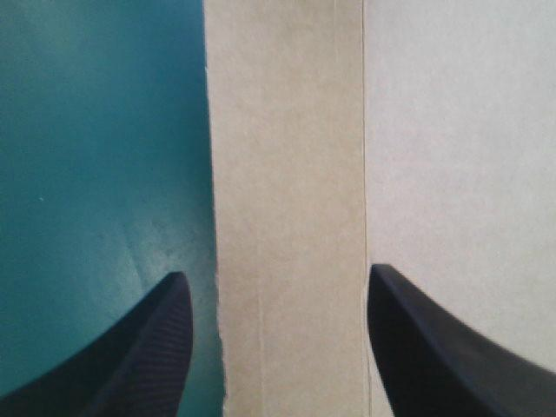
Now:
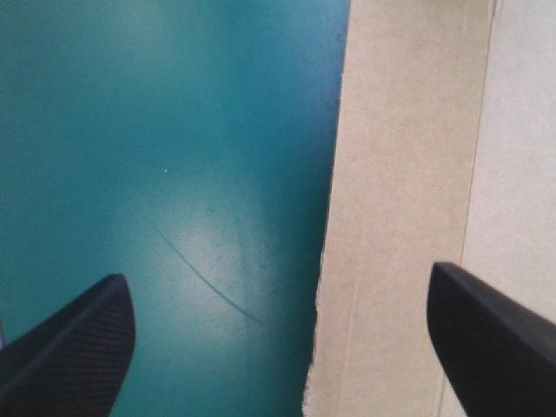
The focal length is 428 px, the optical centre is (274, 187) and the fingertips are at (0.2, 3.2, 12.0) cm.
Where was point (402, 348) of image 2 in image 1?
[320, 354]
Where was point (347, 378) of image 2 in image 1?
[267, 400]
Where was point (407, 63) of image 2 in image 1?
[278, 51]
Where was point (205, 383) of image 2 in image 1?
out of view
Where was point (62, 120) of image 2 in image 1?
out of view
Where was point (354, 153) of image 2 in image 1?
[235, 157]
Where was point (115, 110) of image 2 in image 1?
out of view
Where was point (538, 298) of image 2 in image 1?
[444, 278]
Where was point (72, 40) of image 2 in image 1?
out of view
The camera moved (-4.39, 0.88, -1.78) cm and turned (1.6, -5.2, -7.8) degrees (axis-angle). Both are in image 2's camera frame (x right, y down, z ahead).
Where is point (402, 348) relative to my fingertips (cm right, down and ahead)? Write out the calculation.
Match in image 1: (320, 354)
Lens distortion: small
Corrected for the turn = (320, 354) rotated by (-1.6, 5.2, 7.8) degrees = (336, 377)
Disparity in x = 336 − 402 = -66 px
Pixels from centre = 336 − 274 = 62 px
Depth = (focal length × move right − pixels from centre × move ahead) / disparity = (428 × (-4.39) − 62 × (-1.78)) / (-66) = (-1878.92 − (-110.36)) / (-66) = -1768.56 / (-66) = 26.8 cm
Right of the camera = (x − centre x) × depth / focal length = (402 − 274) × 26.8 / 428 = 8.0 cm
Down from the camera = (y − centre y) × depth / focal length = (348 − 187) × 26.8 / 428 = 10.1 cm
From the fingertips = (right, down, depth) − fingertips = (8.0, 10.1, 26.8) − (0.2, 3.2, 12.0) = (7.8, 6.9, 14.8) cm
Would the fingertips close on that exact spot? no
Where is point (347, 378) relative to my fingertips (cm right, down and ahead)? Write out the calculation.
Match in image 1: (267, 400)
Lens distortion: small
Corrected for the turn = (267, 400) rotated by (-1.6, 5.2, 7.8) degrees = (276, 415)
Disparity in x = 276 − 347 = -71 px
Pixels from centre = 276 − 274 = 2 px
Depth = (focal length × move right − pixels from centre × move ahead) / disparity = (428 × (-4.39) − 2 × (-1.78)) / (-71) = (-1878.92 − (-3.56)) / (-71) = -1875.36 / (-71) = 26.4 cm
Right of the camera = (x − centre x) × depth / focal length = (347 − 274) × 26.4 / 428 = 4.5 cm
Down from the camera = (y − centre y) × depth / focal length = (378 − 187) × 26.4 / 428 = 11.8 cm
From the fingertips = (right, down, depth) − fingertips = (4.5, 11.8, 26.4) − (0.2, 3.2, 12.0) = (4.3, 8.6, 14.4) cm
Would the fingertips close on that exact spot? no
